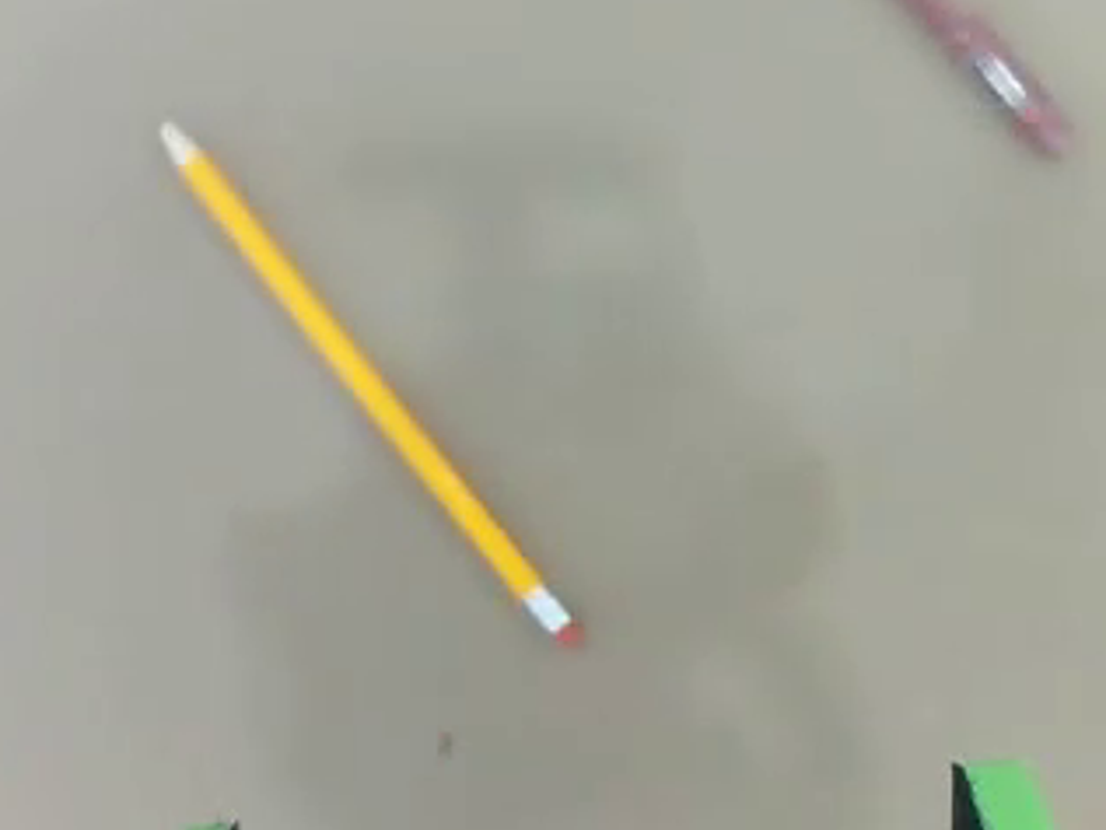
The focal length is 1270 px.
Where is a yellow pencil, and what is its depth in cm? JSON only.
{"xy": [194, 162], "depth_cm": 33.9}
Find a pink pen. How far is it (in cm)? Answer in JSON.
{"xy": [964, 33], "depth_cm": 33.6}
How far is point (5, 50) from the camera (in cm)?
33.9
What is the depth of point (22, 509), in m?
0.358
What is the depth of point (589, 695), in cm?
36.5
